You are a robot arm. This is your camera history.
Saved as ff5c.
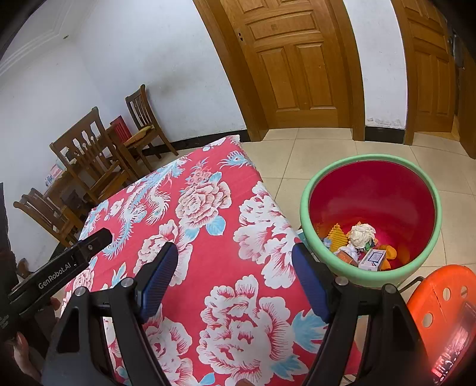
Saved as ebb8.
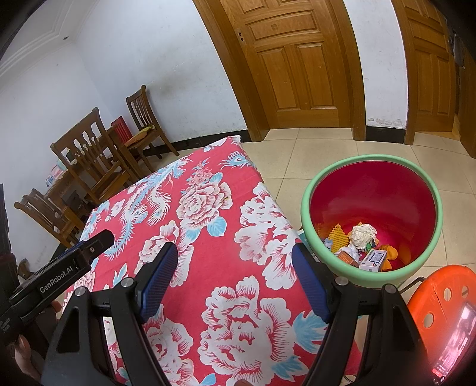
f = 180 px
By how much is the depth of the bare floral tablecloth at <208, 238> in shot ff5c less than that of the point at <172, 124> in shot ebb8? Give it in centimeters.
154.8 cm.

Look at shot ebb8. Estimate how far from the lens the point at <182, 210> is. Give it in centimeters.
33.2 cm.

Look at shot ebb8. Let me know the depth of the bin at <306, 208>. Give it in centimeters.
26.3 cm.

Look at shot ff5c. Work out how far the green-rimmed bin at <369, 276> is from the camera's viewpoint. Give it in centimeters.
15.9 cm.

